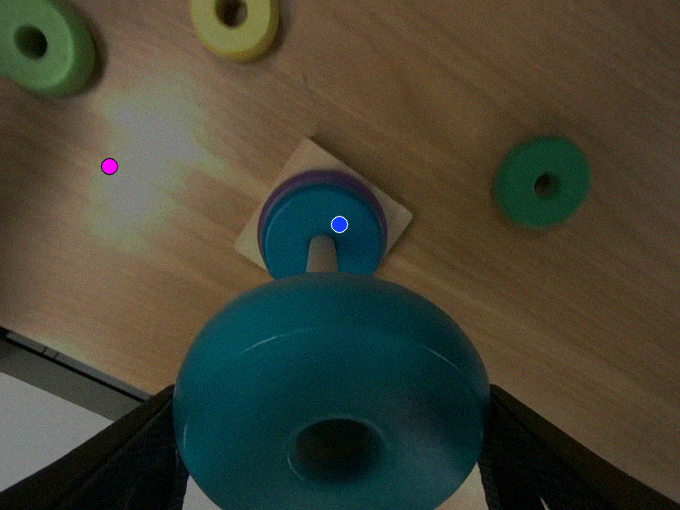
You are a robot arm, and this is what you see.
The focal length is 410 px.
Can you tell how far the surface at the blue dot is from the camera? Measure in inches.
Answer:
8.6 inches
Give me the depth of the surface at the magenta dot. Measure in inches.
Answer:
10.4 inches
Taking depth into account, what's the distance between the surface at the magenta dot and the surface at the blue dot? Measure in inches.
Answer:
6.3 inches
